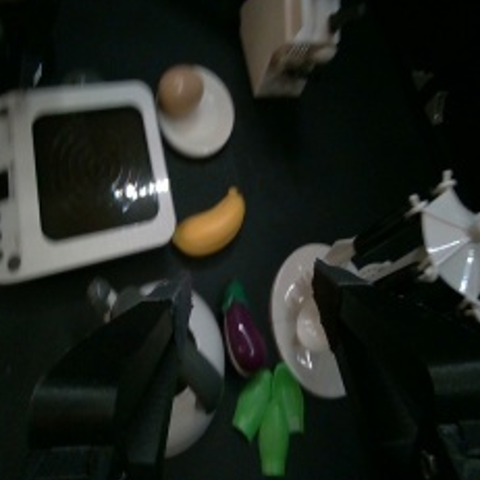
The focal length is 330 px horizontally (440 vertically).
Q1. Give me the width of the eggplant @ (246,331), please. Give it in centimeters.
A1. About 3.3 cm across.

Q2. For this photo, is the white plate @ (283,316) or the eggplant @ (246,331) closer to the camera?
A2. The closer one is the eggplant.

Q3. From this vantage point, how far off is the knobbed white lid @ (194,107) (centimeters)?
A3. The depth is 43.2 cm.

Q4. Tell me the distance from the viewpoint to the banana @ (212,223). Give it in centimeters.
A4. 39.2 cm from the camera.

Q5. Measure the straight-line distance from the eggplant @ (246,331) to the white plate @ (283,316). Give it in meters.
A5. It's about 0.072 m.

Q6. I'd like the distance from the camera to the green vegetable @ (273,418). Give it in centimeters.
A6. Its depth is about 36.5 cm.

